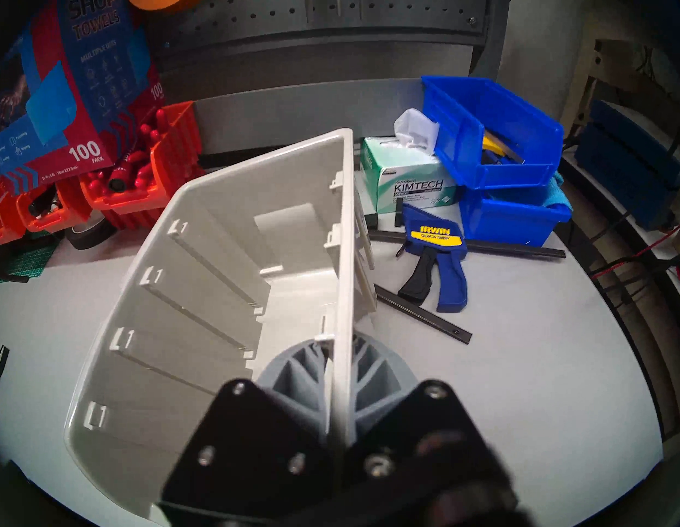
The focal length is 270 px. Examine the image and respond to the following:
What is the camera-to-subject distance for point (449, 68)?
1.234ft

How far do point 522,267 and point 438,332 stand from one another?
0.152 metres

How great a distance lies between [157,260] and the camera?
0.159 metres

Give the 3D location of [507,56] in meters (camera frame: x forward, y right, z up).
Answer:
(0.434, 0.332, 0.409)

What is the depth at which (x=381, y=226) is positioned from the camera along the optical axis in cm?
37.2

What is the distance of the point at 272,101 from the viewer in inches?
13.55

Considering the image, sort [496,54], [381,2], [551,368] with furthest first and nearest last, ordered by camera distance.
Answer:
[496,54], [381,2], [551,368]

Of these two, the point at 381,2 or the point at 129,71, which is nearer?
the point at 129,71

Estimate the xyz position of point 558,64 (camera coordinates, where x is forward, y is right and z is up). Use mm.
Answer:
(432, 466, 421)

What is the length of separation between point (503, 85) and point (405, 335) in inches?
22.33

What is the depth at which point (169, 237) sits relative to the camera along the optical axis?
17.2 cm

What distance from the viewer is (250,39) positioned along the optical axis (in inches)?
12.05

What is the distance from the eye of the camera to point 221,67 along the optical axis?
33.0cm

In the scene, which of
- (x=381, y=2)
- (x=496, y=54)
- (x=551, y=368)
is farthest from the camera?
(x=496, y=54)

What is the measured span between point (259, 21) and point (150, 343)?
1.272 feet

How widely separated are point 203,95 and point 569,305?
0.562m

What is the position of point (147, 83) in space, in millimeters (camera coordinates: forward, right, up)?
(282, -246, 231)

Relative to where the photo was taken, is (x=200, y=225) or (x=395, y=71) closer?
(x=200, y=225)

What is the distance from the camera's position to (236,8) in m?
0.272

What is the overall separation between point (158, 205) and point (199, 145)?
0.444ft

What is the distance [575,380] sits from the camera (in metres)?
0.219

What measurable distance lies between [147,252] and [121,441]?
10.9 centimetres

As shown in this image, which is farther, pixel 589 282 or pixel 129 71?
pixel 589 282
